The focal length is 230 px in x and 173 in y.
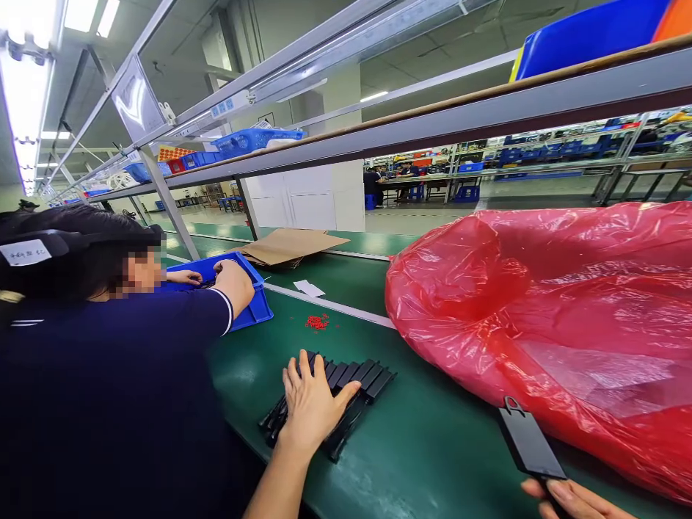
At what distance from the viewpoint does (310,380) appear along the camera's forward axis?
1.308ft

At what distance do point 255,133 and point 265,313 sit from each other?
0.73m

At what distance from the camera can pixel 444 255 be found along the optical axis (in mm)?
612

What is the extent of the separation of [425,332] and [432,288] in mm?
128

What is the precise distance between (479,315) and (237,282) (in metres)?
0.46

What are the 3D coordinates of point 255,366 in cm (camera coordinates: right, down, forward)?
(-20.0, 31.6, 47.9)

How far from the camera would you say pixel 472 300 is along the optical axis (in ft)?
1.53

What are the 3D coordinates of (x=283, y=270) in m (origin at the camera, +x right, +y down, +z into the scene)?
(-0.284, 0.065, 1.006)

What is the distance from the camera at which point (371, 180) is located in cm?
518.7

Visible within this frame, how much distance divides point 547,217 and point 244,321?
32.72 inches

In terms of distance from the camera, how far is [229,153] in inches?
27.50

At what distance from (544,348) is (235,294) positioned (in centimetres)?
57.3

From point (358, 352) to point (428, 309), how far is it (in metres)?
0.19

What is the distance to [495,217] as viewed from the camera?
73.3cm

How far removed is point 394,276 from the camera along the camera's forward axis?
627mm

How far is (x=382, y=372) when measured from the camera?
466 millimetres

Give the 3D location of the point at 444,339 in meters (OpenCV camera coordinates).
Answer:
(0.160, 0.186, 0.465)

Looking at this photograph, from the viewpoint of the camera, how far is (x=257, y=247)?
1.11 m
